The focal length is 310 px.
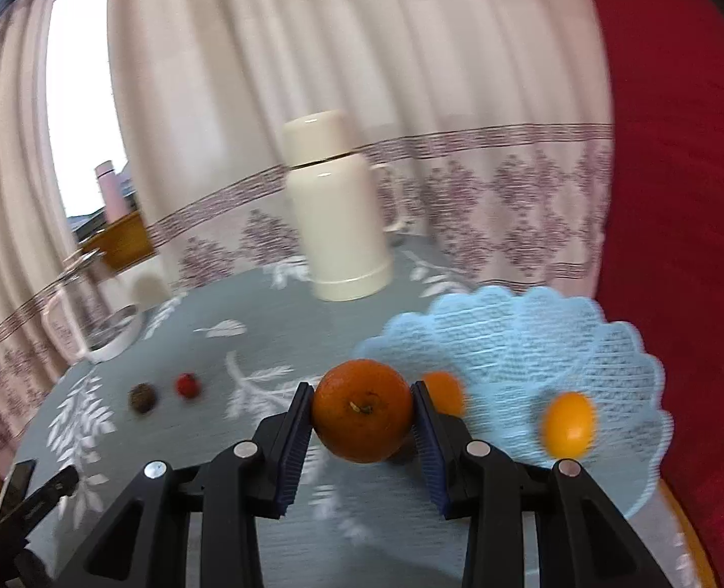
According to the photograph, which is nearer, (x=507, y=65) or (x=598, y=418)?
(x=598, y=418)

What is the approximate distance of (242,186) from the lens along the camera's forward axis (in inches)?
22.53

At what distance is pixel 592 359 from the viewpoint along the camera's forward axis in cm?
17.8

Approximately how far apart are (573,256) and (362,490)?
2.854ft

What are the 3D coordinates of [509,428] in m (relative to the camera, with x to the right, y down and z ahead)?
(0.103, 0.093, 0.185)

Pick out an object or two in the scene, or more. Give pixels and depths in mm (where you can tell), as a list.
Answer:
- light blue basket (517, 341): 231 mm
- kumquat (568, 425): 142 mm
- orange tangerine (363, 410): 97 mm
- red seat (693, 230)

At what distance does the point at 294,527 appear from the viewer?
158mm

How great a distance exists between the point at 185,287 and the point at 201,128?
34.3 cm

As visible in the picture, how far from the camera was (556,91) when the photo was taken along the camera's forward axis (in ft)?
1.809

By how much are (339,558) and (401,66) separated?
0.696 metres

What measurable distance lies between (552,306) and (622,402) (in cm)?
9.7

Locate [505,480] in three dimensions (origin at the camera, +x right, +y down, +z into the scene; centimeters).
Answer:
(3.6, 4.6, 6.1)

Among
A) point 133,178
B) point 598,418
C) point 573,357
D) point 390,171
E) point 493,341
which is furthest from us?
point 133,178

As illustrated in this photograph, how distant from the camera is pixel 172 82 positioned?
0.451 m

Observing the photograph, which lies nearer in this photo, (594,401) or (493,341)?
(594,401)

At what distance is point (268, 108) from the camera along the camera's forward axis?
510 millimetres

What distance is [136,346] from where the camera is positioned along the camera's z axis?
0.442m

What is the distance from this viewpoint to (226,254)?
63.3 centimetres
